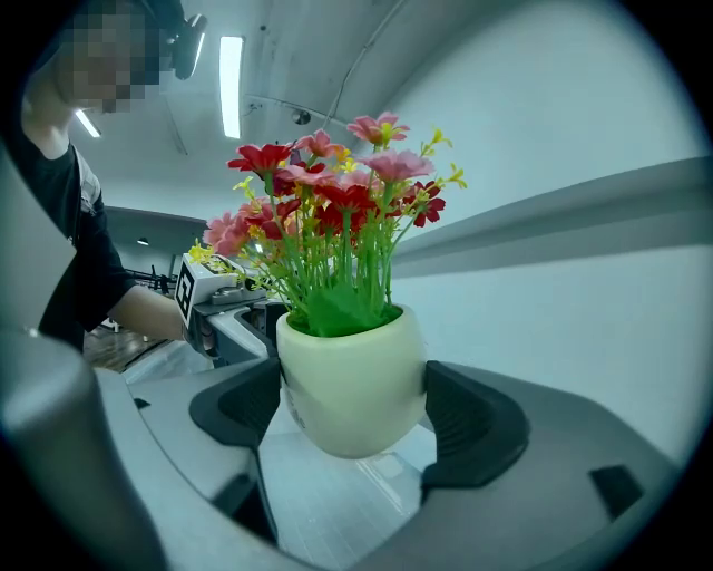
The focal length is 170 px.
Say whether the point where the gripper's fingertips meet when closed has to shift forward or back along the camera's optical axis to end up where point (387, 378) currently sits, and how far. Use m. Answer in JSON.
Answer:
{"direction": "back", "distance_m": 0.038}

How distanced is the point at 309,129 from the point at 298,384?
9.009ft

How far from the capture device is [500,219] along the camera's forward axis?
1.510 feet

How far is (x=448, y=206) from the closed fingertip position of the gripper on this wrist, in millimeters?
720

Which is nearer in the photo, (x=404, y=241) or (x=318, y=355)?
(x=318, y=355)

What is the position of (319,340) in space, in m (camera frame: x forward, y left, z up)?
(0.071, 0.014, -0.026)

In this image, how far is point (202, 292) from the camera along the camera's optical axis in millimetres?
158

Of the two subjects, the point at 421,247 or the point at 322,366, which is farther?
the point at 421,247

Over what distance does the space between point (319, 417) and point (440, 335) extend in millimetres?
785

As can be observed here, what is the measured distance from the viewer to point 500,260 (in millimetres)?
512

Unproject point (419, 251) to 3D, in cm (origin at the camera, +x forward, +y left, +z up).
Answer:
(91.5, -38.6, 17.5)

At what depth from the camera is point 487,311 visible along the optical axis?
1.751ft

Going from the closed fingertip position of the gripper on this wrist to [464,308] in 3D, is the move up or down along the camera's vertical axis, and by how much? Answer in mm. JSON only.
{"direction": "down", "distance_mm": 58}

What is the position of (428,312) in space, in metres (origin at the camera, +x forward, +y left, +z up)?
(0.797, -0.385, -0.155)

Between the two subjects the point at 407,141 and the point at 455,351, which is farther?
the point at 407,141

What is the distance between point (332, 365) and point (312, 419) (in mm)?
41

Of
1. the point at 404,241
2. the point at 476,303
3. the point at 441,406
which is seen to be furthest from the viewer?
the point at 404,241

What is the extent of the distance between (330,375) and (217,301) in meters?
0.18

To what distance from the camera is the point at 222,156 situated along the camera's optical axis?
219.8 centimetres

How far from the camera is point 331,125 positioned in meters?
1.53

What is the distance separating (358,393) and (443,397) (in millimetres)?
40

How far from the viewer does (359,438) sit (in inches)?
2.69

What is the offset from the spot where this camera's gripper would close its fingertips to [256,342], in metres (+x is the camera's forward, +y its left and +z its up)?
(0.015, 0.070, 0.004)

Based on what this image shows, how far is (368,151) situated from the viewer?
55.70 inches

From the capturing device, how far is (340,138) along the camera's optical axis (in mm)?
1724

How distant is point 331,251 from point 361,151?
205.1 centimetres

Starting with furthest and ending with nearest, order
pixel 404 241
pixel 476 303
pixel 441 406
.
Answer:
pixel 404 241, pixel 476 303, pixel 441 406
